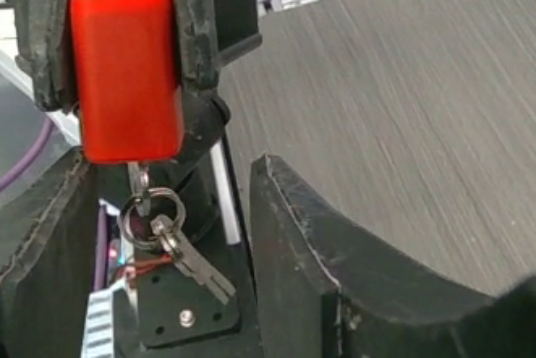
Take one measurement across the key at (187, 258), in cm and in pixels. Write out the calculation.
True size ≈ 7.7 cm
Opposite edges: (152, 221), (228, 301)
Size in pixels = √((228 - 152)² + (301 - 221)²) = 110 px
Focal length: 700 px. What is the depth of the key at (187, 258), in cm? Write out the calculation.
Depth = focal length × true size / size in pixels = 700 × 7.7 / 110 = 49.0 cm
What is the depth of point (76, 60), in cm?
12.5
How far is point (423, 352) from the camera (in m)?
0.046
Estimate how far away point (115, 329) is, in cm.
48.5
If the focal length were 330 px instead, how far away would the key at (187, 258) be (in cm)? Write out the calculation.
Depth = focal length × true size / size in pixels = 330 × 7.7 / 110 = 23.1 cm
